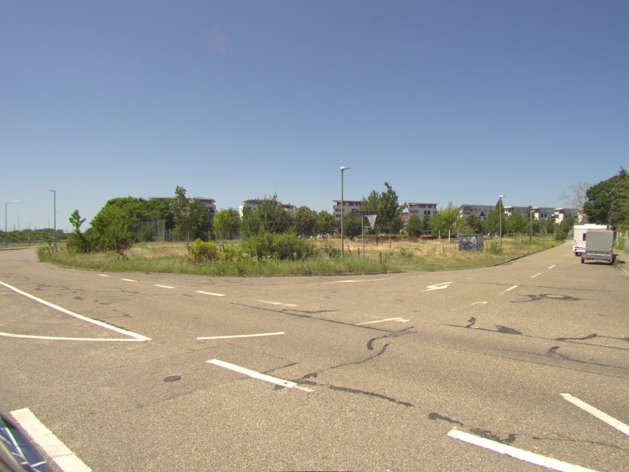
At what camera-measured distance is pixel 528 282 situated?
14801 mm

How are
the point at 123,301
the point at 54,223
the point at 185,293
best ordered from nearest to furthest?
the point at 123,301 < the point at 185,293 < the point at 54,223

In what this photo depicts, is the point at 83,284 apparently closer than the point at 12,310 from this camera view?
No

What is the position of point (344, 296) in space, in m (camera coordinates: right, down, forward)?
(0.89, 1.76, 11.77)

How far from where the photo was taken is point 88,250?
34.0m

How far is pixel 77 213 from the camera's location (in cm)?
5384

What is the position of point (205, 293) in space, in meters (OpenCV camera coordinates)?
(-3.65, 1.85, 13.12)

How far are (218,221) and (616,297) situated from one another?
231 ft

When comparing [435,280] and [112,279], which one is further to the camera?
[112,279]

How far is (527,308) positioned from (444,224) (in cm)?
6831

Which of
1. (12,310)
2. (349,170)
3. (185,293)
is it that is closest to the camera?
(12,310)

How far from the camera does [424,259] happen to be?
103ft

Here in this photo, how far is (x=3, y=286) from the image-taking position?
14.5 metres

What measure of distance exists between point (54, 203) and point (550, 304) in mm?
60437

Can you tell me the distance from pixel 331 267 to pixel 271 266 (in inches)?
115

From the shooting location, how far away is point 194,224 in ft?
114

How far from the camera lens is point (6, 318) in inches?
334

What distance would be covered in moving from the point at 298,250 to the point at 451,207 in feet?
161

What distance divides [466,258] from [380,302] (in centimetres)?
2014

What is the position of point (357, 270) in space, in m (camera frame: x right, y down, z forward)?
(2.13, 1.63, 19.13)

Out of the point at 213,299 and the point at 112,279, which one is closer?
the point at 213,299

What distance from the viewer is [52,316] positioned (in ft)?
28.5

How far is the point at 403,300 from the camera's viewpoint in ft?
34.8
